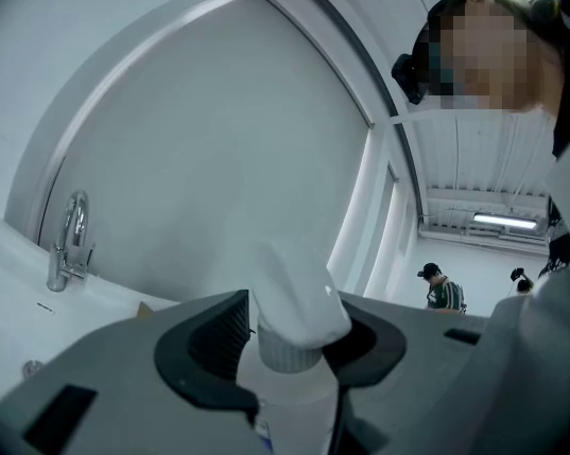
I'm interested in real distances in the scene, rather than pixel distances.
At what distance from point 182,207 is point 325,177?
0.853m

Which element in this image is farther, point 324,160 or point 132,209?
point 324,160

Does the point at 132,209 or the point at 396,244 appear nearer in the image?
the point at 132,209

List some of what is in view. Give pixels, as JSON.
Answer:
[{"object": "bottle", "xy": [292, 401]}]

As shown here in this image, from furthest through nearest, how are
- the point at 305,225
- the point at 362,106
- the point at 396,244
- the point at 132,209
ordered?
the point at 396,244, the point at 362,106, the point at 305,225, the point at 132,209

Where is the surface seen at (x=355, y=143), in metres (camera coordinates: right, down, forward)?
(0.602, -0.708, 1.200)

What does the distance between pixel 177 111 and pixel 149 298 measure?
64.5 centimetres

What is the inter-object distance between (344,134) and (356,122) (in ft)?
0.896

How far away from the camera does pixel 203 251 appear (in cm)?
62.0

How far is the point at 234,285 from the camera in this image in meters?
0.740

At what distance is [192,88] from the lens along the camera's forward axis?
44.8cm

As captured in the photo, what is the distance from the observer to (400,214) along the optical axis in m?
1.855

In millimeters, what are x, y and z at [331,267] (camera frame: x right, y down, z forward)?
(356, 311, 1191)

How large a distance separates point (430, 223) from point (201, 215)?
4.344 meters

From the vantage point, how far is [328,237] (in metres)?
1.148

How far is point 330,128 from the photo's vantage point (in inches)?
38.56

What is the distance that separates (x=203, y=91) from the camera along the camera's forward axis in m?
0.476

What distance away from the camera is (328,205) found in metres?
1.084
